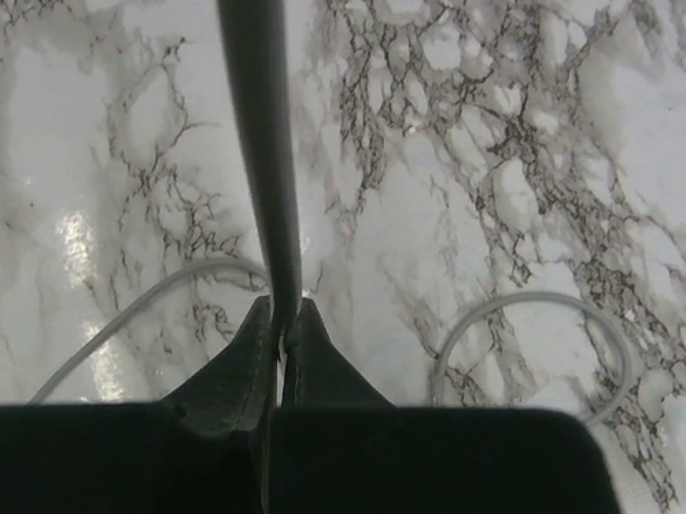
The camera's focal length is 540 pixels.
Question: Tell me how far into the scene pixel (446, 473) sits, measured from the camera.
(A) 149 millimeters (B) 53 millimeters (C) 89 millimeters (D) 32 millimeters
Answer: (D) 32 millimeters

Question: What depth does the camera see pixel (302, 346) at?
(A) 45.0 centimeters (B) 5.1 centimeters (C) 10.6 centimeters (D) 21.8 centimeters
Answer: (C) 10.6 centimeters

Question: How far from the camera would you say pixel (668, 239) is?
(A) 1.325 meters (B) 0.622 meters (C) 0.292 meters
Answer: (C) 0.292 meters

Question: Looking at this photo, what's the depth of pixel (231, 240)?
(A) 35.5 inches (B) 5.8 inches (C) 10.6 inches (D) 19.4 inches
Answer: (C) 10.6 inches

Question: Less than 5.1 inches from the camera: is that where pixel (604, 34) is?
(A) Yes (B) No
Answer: (B) No

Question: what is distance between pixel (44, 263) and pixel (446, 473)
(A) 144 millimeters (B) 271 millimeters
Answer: (B) 271 millimeters

